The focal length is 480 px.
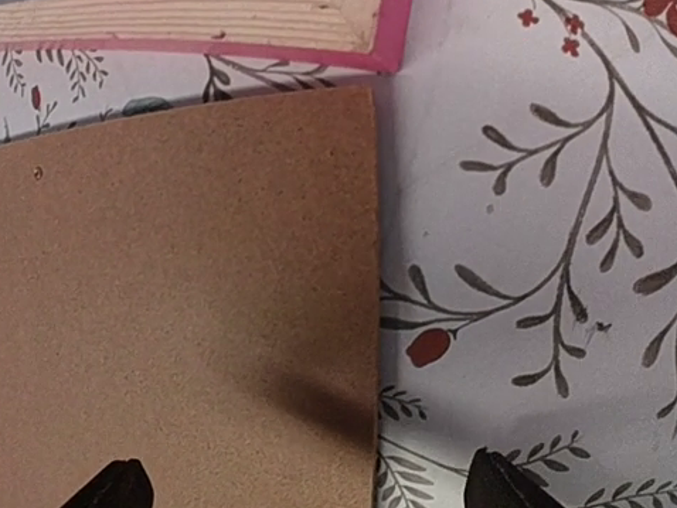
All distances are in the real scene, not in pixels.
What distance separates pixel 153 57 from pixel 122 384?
102mm

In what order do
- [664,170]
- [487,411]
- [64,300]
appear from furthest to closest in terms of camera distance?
[64,300] → [487,411] → [664,170]

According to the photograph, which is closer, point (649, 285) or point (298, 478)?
point (649, 285)

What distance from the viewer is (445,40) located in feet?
0.31

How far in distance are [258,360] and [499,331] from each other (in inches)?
2.32

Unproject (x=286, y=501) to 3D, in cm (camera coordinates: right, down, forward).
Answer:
(-1.3, 7.0, 12.4)

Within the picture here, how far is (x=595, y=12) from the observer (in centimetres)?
8.2

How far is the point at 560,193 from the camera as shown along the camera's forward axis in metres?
0.09

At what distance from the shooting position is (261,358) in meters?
0.12

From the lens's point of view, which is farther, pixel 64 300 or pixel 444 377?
pixel 64 300

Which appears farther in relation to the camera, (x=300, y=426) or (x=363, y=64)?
(x=300, y=426)

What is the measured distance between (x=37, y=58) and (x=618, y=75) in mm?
183

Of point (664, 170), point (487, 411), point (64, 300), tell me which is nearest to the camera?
point (664, 170)

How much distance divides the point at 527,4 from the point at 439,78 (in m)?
0.03

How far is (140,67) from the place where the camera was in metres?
0.13

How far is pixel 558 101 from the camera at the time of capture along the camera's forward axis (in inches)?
3.48

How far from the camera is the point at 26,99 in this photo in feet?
0.49

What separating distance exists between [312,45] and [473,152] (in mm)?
39

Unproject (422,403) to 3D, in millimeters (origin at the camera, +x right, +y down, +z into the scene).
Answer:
(20, 35, 108)

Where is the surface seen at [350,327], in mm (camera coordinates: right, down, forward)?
(3, 17, 109)

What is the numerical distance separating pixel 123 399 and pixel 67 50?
121 mm

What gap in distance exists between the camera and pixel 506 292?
0.322ft

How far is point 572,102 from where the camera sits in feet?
0.29
